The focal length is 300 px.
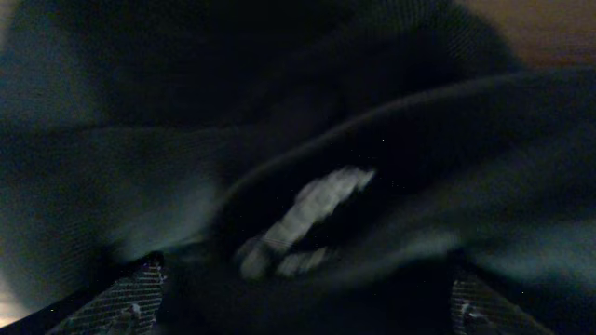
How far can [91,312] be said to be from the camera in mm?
69

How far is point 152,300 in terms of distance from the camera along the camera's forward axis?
0.097 meters

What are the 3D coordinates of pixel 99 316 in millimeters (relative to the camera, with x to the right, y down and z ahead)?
(-49, 36, 72)

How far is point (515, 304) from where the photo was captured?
0.068 m

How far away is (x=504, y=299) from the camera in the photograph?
2.79 inches

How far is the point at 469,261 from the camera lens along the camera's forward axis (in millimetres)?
97

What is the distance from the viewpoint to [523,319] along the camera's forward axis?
0.213 ft

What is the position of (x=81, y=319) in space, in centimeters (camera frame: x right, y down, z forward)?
(-4.9, 3.4, 6.6)

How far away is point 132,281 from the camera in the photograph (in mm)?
85

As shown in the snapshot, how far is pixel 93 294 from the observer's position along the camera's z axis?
71mm

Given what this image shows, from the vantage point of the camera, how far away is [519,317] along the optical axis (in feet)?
0.217
